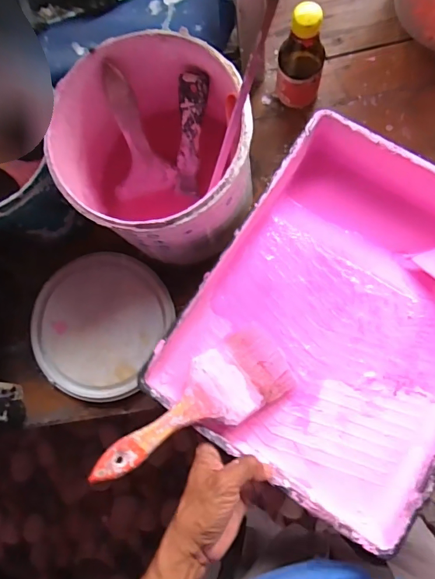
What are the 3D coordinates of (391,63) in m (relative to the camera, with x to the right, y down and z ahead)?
(0.220, -0.285, 0.550)

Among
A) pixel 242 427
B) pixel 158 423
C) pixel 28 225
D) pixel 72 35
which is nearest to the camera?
pixel 158 423

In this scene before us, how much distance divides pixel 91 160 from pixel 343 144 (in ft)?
0.917

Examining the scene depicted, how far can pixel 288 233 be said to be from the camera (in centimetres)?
49.1

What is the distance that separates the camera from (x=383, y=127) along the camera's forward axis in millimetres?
541

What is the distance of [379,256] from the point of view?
0.502 meters

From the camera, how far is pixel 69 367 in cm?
53.6

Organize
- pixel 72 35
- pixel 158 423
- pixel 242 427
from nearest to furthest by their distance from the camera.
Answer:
pixel 158 423, pixel 242 427, pixel 72 35

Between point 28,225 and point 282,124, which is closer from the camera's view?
point 28,225

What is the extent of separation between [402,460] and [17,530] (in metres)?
1.289

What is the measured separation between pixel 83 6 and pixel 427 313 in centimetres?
55.4

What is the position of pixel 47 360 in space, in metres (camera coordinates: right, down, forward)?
(-0.213, 0.090, 0.546)

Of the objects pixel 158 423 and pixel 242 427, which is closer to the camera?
pixel 158 423

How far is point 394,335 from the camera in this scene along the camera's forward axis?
0.456 m

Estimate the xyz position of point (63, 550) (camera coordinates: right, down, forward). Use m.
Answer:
(-0.449, 0.762, 1.271)

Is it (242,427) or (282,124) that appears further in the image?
(282,124)

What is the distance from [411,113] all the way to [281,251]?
0.250 m

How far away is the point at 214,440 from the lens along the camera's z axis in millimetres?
404

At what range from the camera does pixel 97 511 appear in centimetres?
126.9

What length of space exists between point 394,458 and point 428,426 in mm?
51

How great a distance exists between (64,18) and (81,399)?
50.1 centimetres

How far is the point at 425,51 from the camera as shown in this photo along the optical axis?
54.2 cm

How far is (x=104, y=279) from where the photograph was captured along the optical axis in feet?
1.781
